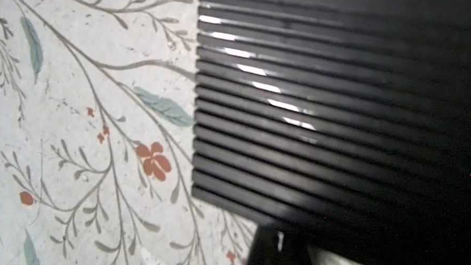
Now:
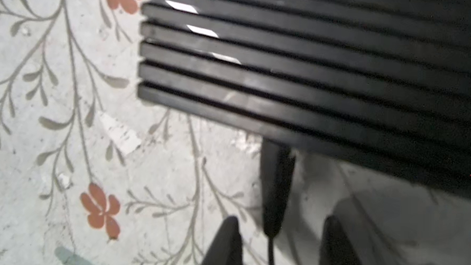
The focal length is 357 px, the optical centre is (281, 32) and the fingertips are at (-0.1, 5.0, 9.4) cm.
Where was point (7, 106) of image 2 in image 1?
[71, 228]
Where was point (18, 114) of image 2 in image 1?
[79, 235]
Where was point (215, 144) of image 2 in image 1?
out of view
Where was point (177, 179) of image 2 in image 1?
out of view
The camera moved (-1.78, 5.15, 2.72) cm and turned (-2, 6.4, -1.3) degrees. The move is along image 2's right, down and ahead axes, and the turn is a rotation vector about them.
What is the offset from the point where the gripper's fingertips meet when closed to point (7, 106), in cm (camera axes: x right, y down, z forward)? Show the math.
Same point in image 1: (71, 228)
Lens distortion: small, but non-square pixels can throw off triangulation
Depth: about 12.7 cm
Right of the camera: about -9.7 cm
Down from the camera: about 2.4 cm
Offset = (right, down, depth) - fingertips = (-9.7, 2.4, 12.7) - (-0.1, 5.0, 9.4) = (-9.6, -2.6, 3.3) cm
Between the fingers? no
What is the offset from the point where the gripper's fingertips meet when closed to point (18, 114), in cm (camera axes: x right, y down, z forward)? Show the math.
Same point in image 1: (79, 235)
Lens distortion: small, but non-square pixels can throw off triangulation
Depth: about 12.6 cm
Right of the camera: about -9.3 cm
Down from the camera: about 2.7 cm
Offset = (right, down, depth) - fingertips = (-9.3, 2.7, 12.6) - (-0.1, 5.0, 9.4) = (-9.2, -2.3, 3.2) cm
Between the fingers? no
